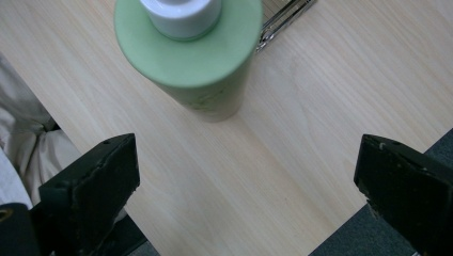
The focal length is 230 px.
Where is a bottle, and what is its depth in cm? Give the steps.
Position in the image: (187, 40)
Edges: (128, 60), (251, 60)
Apparent size = 251 - 128 = 123 px
Actual size ≈ 6.3 cm
Distance from the camera = focal length × actual size / apparent size = 230 × 6.3 / 123 = 11.8 cm
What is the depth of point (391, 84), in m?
0.30
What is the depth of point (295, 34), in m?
0.30
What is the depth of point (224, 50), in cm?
11.6
